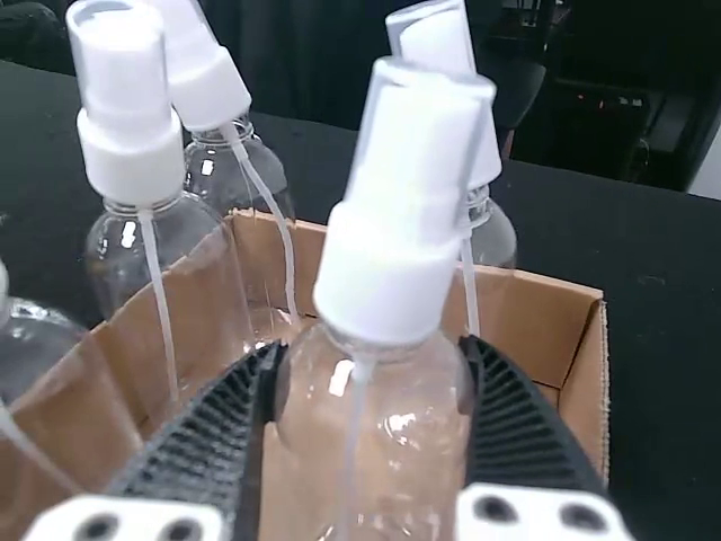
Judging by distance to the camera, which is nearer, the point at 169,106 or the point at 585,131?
the point at 169,106

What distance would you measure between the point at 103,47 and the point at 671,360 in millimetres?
230

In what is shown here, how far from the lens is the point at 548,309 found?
200 millimetres

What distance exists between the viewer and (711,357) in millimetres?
214

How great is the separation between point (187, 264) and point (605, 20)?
1474 millimetres

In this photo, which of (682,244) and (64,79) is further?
(64,79)

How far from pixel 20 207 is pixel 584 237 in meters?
0.33

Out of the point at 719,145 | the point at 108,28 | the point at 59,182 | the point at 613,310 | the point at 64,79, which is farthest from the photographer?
the point at 719,145

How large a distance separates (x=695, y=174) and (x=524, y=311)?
1490 millimetres

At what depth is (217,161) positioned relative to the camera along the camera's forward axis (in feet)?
0.56

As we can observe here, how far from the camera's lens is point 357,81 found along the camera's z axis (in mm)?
542

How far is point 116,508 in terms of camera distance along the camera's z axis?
0.08 metres

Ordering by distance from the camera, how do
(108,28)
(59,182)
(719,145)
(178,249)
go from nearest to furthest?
1. (108,28)
2. (178,249)
3. (59,182)
4. (719,145)

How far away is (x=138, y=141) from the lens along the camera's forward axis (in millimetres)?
117

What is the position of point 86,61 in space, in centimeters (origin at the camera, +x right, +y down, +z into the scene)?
(-5.5, -4.1, 10.5)

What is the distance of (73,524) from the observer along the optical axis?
0.07 meters

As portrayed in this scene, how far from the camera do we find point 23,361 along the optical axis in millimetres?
111

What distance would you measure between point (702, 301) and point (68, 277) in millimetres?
308

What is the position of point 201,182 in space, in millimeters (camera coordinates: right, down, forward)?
(-52, -28, 174)

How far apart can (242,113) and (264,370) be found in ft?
0.29

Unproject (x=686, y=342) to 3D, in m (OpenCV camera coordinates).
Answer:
(0.143, 0.034, 0.221)

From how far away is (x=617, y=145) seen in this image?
4.832ft

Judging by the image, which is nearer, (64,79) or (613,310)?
(613,310)
